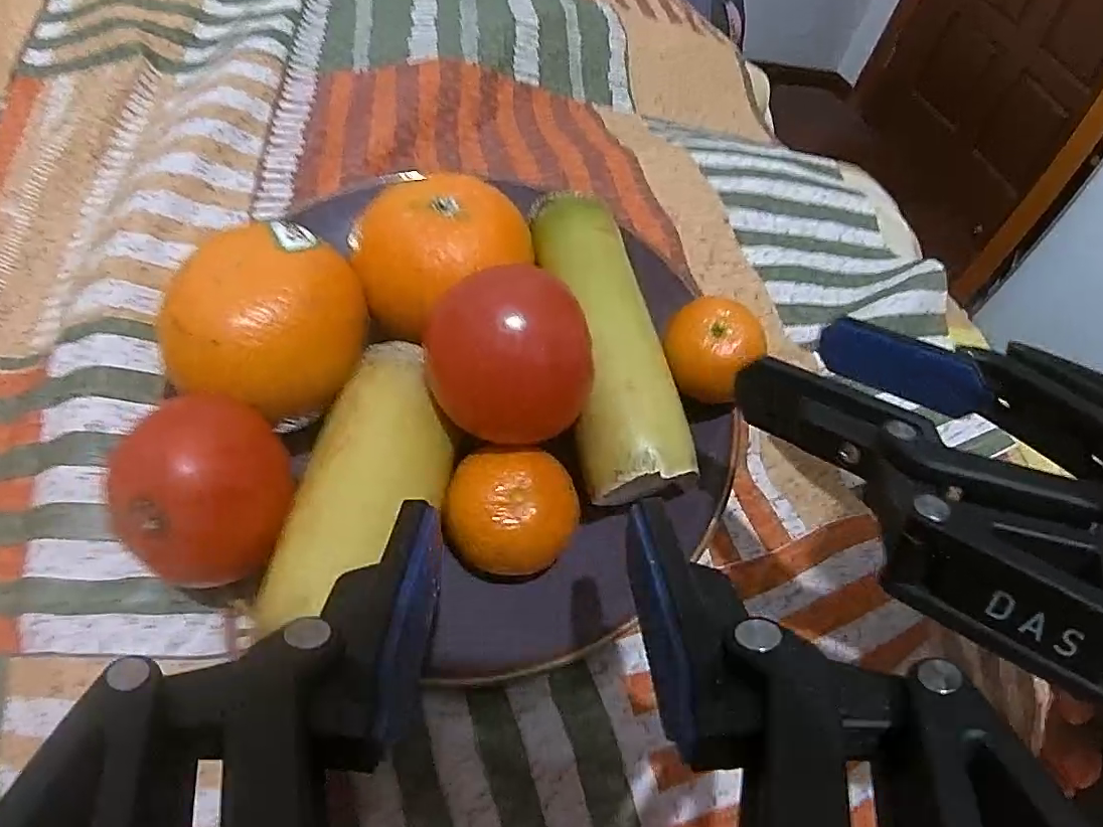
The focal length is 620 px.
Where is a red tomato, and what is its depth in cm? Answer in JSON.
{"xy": [506, 335], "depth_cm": 15.0}
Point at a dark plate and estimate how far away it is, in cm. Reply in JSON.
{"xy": [495, 631], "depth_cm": 15.6}
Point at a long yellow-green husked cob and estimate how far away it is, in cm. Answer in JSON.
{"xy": [635, 440], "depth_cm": 16.5}
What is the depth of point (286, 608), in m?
0.116
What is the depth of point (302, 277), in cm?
16.4
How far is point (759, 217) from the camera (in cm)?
29.6
